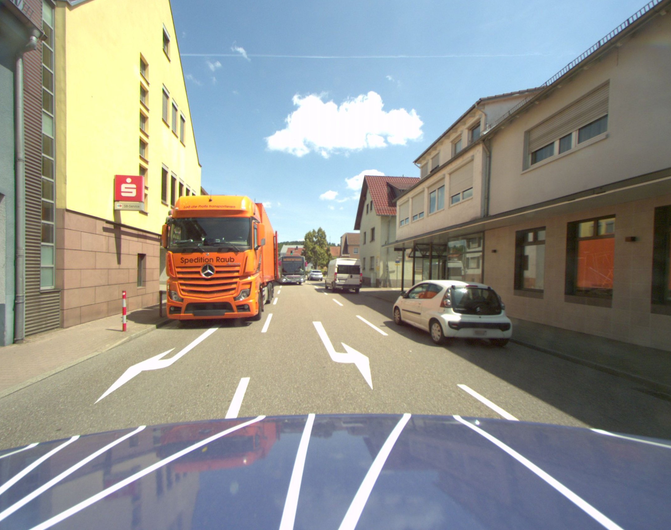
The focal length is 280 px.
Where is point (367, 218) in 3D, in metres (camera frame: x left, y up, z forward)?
(-3.34, 5.11, 31.81)

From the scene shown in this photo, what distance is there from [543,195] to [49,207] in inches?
524

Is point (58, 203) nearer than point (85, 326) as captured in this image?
Yes

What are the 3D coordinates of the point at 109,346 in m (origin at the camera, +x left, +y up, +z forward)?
(5.01, -1.79, 5.78)

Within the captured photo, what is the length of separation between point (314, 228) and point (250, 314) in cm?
6048

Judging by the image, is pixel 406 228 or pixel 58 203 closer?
pixel 58 203

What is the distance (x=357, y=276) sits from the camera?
19.7 m

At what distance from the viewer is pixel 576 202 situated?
21.6ft

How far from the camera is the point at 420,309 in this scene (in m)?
7.29

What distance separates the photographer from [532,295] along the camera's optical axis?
945cm

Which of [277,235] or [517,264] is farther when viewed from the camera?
[277,235]

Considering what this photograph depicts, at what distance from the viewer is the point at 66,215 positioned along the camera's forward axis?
644cm

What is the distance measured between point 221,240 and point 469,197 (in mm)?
11957

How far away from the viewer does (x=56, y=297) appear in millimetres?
6224

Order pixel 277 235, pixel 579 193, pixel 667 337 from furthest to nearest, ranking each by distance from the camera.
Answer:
pixel 277 235
pixel 579 193
pixel 667 337

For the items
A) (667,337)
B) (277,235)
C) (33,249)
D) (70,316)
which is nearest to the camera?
(33,249)

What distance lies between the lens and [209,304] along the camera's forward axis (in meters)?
7.30

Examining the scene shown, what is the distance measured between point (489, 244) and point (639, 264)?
487 centimetres

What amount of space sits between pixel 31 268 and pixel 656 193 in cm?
1257

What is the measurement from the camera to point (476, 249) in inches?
483

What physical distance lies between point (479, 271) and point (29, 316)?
14137mm

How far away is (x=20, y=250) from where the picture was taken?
17.2 feet

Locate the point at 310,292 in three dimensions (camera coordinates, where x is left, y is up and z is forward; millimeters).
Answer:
(2012, -2060, 21244)
